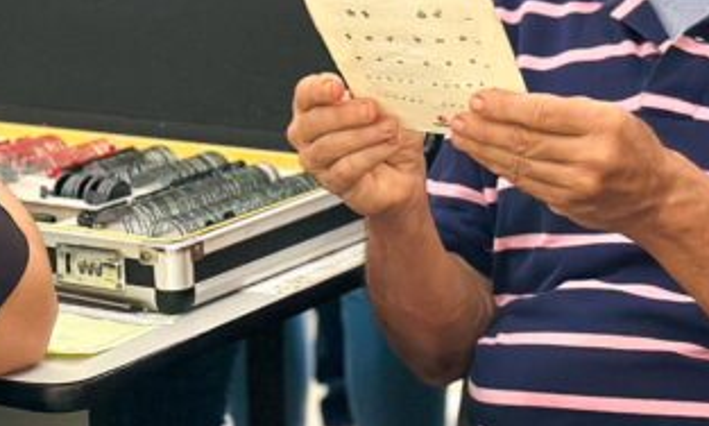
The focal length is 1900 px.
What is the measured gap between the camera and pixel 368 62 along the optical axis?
1.65 meters

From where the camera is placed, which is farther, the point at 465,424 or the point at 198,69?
the point at 198,69

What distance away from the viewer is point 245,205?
2035mm

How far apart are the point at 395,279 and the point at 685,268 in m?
0.35

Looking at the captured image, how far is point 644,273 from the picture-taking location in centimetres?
183

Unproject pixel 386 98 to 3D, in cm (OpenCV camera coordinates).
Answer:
(3, -10, 168)

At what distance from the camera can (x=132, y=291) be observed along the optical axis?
1.89 metres

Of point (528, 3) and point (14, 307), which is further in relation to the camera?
point (528, 3)

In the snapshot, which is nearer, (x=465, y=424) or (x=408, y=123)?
(x=408, y=123)

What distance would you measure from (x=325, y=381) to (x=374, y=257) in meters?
2.18

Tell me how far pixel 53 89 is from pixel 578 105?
1162 mm

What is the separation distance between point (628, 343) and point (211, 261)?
0.42m

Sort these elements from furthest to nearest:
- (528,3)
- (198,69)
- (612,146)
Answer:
(198,69) > (528,3) > (612,146)

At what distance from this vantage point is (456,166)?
6.55 ft

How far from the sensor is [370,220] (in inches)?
73.5

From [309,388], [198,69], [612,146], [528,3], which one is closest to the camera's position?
[612,146]

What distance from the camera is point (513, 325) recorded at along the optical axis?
1.90 metres

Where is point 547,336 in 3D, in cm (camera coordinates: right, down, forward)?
(18, 12, 186)

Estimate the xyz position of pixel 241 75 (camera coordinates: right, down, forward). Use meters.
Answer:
(-0.14, -0.17, 2.40)

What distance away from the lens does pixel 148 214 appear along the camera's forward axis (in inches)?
76.7

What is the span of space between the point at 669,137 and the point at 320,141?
1.10 feet

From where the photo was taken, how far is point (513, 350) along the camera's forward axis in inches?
73.7

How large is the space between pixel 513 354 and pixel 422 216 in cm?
16
